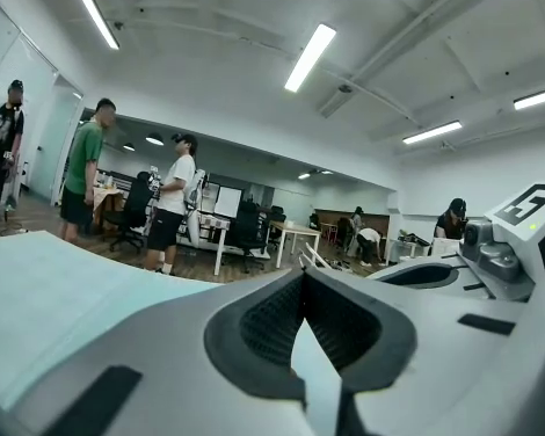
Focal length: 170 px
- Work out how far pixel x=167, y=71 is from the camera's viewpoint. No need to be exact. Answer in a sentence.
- Pixel x=167, y=71 appears at a camera distance of 264 cm.
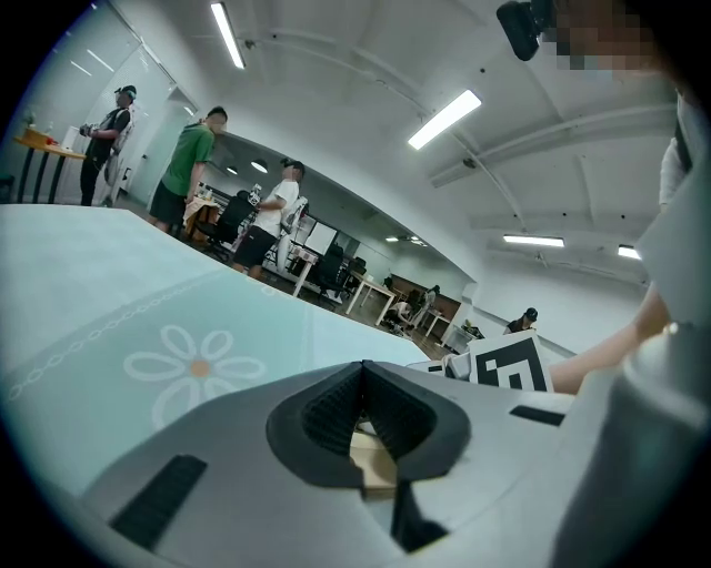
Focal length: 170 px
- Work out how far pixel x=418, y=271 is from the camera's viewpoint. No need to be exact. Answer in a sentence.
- Pixel x=418, y=271 appears at a camera distance of 515 cm.
